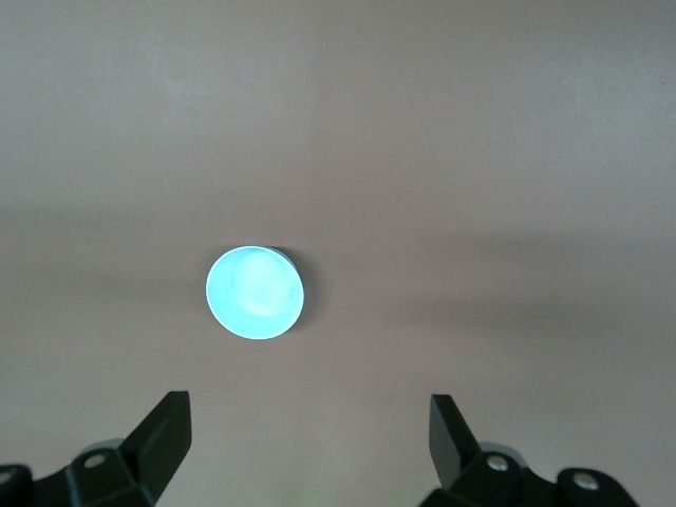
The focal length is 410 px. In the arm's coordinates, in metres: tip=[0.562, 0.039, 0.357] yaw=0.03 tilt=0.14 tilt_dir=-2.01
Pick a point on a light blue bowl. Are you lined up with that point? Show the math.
Light blue bowl: pixel (255, 285)
Spot straight below the gripper: (346, 235)
Offset right in the image ≈ -0.119 m
Offset up in the image ≈ -0.066 m
Image right, in the arm's axes = (cos(yaw), sin(yaw)) = (cos(0.03), sin(0.03)) = (1.000, 0.030)
Image up, in the arm's axes = (-sin(yaw), cos(yaw)) = (-0.030, 1.000)
Move = offset right × image right + offset up × image up = -0.119 × (1.000, 0.030) + (-0.066) × (-0.030, 1.000) = (-0.117, -0.070) m
Target = tip + move = (0.562, 0.039) + (-0.117, -0.070) = (0.445, -0.031) m
Length of the move = √((-0.117)² + (-0.070)²) = 0.136 m
Lined up (within 0.02 m)? 0.136 ≥ 0.02, so no
